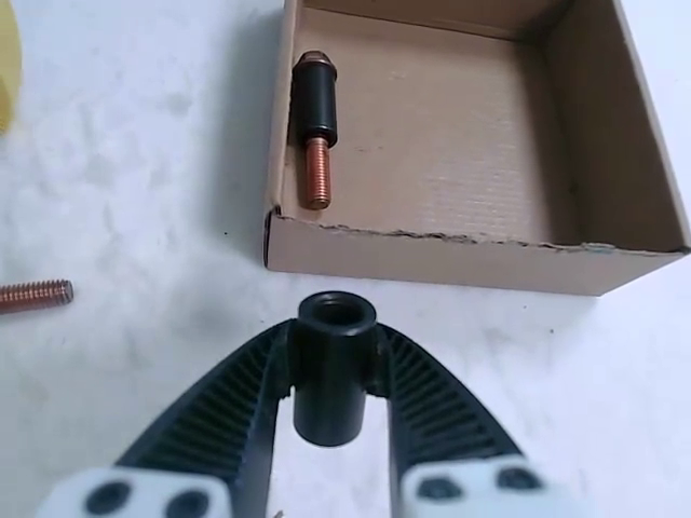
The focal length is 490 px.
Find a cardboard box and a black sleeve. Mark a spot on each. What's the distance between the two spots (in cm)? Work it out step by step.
Cardboard box: pixel (432, 254), depth ≈ 17.3 cm
Black sleeve: pixel (333, 378), depth ≈ 12.2 cm
Difference in the image plane ≈ 4.6 cm
Depth difference = 17.3 - 12.2 = 5.1 cm
Straight-line distance = √(difference in the image plane² + depth difference²) = √(4.6² + 5.1²) = 6.9 cm
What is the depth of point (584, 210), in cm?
22.7
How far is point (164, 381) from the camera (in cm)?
17.5
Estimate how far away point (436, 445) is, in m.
0.086
